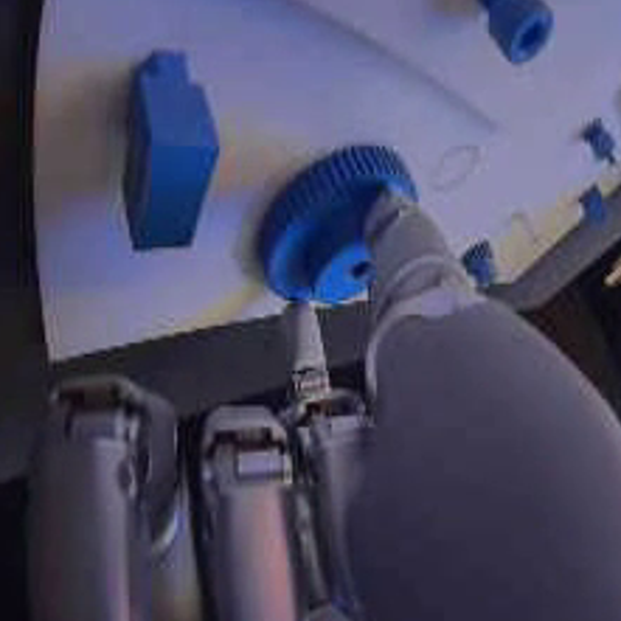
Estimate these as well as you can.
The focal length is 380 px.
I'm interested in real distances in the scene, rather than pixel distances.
<question>Can you estimate how far point (x=504, y=192) is from point (x=285, y=23)? Reply in plain English.</question>
<answer>It comes to 16.2 cm.</answer>
<question>Can you estimate how far point (x=99, y=324) is from point (x=290, y=94)? Reply in plain English.</question>
<answer>It comes to 8.8 cm.</answer>
<question>Can you estimate how far point (x=380, y=102) is from point (x=554, y=192)? Reply in plain English.</question>
<answer>It comes to 18.6 cm.</answer>
<question>Compute the depth of point (x=99, y=324) in camera coordinates. Reply in plain English.</question>
<answer>I'd say 12.5 cm.</answer>
<question>Looking at this photo, is point (x=504, y=192) or point (x=330, y=46) farther from where the picture was taken? Reply in plain English.</question>
<answer>Point (x=504, y=192) is the more distant one.</answer>
